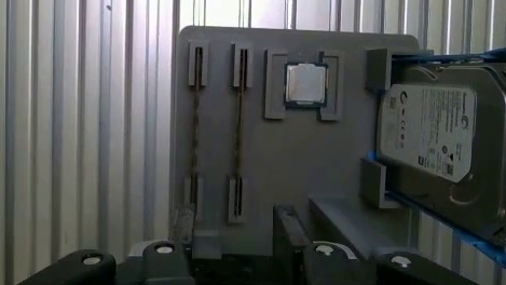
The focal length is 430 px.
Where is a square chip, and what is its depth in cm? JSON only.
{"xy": [303, 84], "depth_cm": 34.9}
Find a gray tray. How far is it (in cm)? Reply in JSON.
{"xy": [290, 162], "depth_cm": 36.3}
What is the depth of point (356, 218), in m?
0.343
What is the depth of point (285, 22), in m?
0.365
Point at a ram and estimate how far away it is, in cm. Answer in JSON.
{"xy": [236, 135], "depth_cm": 36.0}
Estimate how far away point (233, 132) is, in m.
0.360
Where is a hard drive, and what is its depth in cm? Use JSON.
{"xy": [447, 135], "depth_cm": 26.9}
